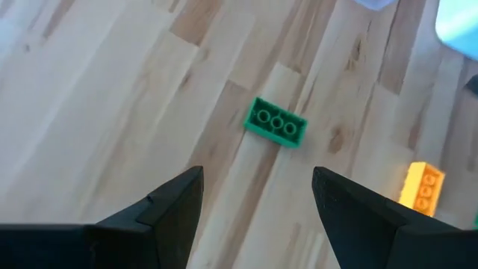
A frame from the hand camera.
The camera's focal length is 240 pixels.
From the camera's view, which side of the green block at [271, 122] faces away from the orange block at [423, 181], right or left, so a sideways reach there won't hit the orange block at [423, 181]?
Left.
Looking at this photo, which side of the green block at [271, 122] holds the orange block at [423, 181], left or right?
Right.
